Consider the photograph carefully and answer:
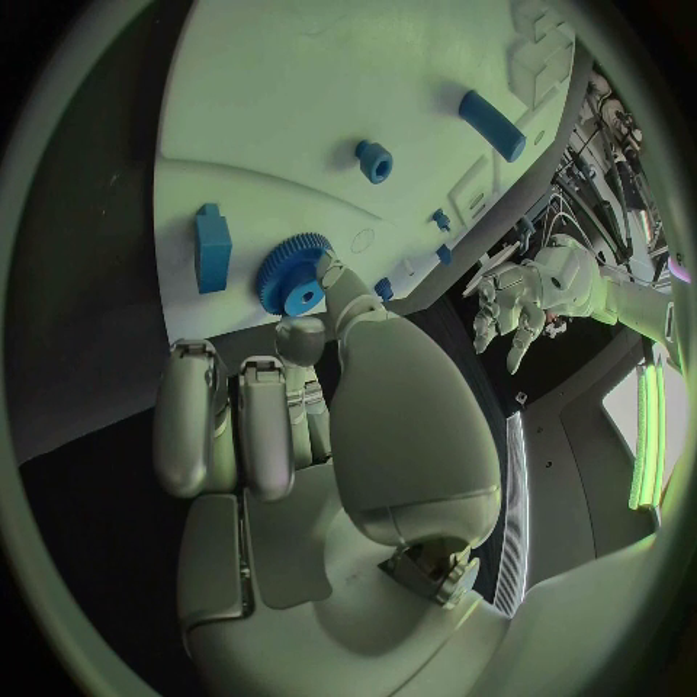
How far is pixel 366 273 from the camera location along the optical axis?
205 millimetres

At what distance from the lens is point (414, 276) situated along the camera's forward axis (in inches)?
12.24

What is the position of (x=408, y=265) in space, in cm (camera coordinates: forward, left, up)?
(23.2, -8.4, 8.5)

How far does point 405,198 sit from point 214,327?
162 mm

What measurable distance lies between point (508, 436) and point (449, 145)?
9.240ft

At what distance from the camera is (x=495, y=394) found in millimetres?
2109

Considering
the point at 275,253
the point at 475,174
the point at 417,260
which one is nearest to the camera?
the point at 275,253

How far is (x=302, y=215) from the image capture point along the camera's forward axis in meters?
0.102

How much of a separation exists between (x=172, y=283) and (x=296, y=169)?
80 mm

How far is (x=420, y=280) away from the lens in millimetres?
353

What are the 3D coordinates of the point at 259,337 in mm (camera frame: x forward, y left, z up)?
(187, 85, 9)

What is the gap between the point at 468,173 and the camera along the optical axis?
0.453 feet

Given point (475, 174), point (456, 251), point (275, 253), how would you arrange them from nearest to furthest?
1. point (275, 253)
2. point (475, 174)
3. point (456, 251)

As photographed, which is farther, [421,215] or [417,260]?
[417,260]

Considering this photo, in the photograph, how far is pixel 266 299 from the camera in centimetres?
12.0

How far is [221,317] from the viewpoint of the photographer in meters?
0.126

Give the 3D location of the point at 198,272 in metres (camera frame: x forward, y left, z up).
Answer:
(0.065, 0.059, 0.025)

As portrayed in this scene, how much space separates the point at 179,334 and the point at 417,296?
46.7cm

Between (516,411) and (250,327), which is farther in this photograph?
(516,411)

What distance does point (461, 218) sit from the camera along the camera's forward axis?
20.8 cm

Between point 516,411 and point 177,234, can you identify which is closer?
point 177,234

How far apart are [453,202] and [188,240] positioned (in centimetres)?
23.1

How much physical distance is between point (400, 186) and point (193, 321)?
0.156 metres
